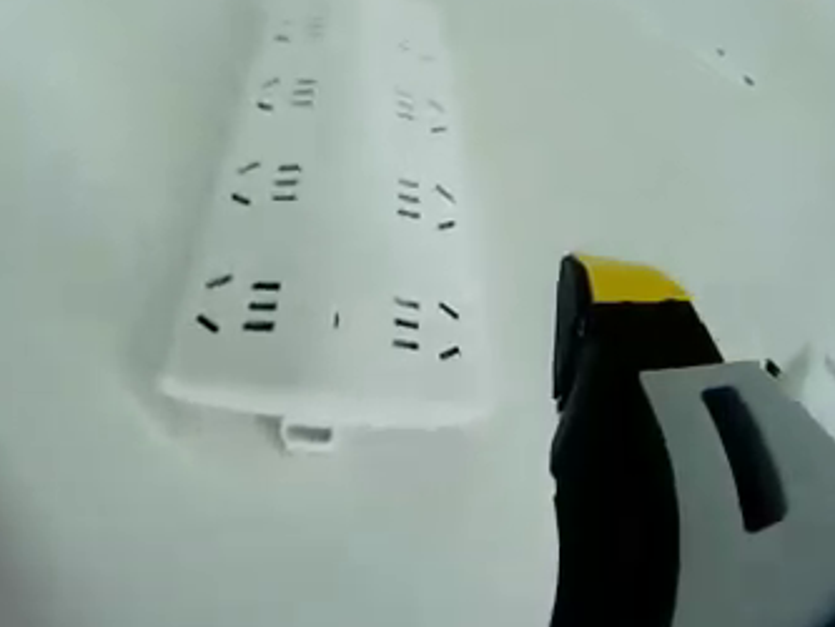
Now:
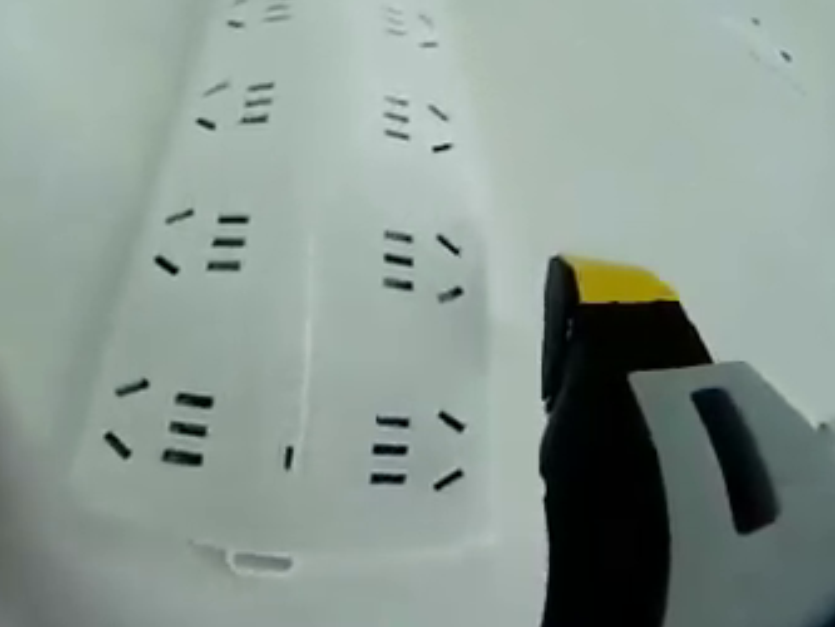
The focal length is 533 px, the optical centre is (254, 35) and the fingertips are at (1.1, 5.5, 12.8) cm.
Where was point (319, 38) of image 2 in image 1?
[343, 68]
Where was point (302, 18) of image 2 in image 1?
[328, 49]
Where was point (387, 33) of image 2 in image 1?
[398, 64]
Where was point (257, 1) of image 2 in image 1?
[287, 34]
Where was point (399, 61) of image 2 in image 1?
[409, 88]
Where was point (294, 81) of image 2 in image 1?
[321, 107]
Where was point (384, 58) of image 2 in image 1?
[396, 87]
